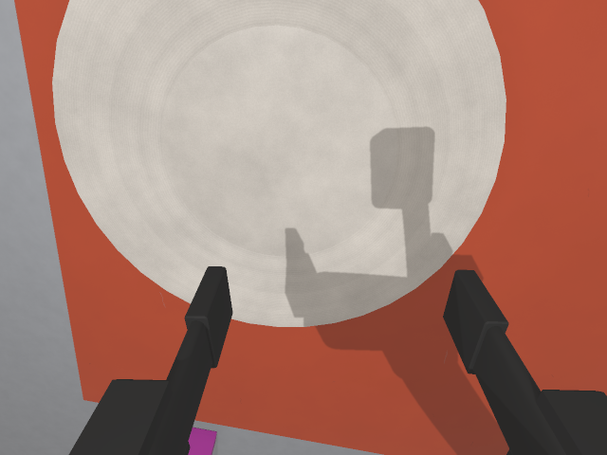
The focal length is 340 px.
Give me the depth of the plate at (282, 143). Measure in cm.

22.3 centimeters

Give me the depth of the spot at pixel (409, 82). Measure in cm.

19.7 centimeters

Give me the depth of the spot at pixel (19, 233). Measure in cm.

119.9 centimeters

